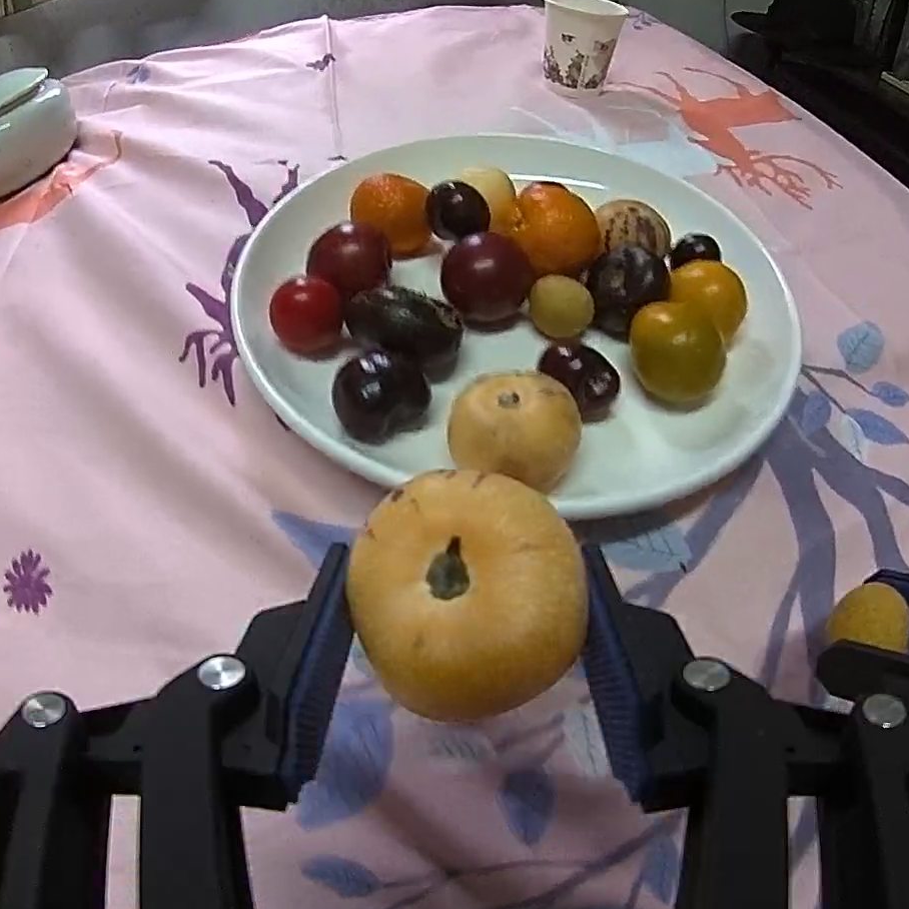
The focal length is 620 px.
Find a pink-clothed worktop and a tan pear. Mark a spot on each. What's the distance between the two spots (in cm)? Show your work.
Pink-clothed worktop: at (60, 466), depth ≈ 22.5 cm
Tan pear: at (467, 601), depth ≈ 9.5 cm
Gap across the image ≈ 17.5 cm
Depth gap = 22.5 - 9.5 = 13.0 cm
Distance = sqrt(gap across the image^2 + depth gap^2) = sqrt(17.5^2 + 13.0^2) = 21.8 cm
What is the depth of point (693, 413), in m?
0.242
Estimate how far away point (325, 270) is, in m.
0.259
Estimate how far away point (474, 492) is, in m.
0.106
